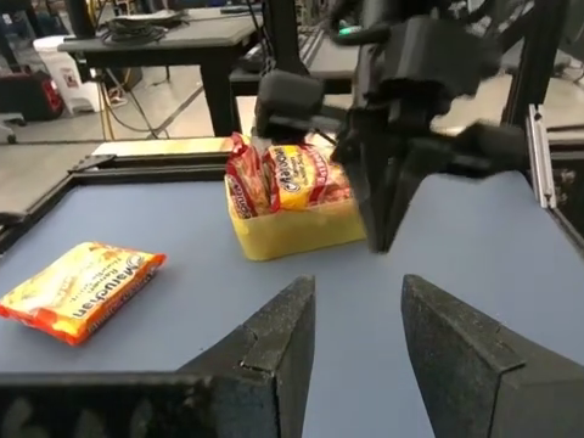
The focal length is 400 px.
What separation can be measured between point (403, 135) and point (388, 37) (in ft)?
0.207

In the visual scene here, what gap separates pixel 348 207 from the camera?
460mm

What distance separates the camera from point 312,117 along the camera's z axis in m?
0.259

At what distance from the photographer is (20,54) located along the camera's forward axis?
364.8 cm

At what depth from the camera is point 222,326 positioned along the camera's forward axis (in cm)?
40.1

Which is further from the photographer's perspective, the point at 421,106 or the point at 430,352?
the point at 421,106

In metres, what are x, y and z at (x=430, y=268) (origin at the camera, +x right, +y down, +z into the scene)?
(0.157, 0.056, 0.437)

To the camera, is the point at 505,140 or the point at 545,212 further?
the point at 545,212

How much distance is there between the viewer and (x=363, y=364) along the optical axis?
0.345m

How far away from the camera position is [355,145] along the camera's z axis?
258 mm

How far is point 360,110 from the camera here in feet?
0.844

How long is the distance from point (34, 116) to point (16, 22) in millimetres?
844

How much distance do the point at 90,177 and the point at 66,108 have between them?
11.539 feet

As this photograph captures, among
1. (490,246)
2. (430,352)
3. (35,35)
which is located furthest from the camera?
(35,35)

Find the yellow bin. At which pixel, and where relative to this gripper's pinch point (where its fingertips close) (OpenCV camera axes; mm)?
(296, 226), offset (-13, -11, 349)

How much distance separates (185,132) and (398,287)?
287.6 cm

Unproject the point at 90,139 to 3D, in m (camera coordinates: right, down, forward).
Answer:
(-1.538, -0.612, 3.148)

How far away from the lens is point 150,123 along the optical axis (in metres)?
3.233
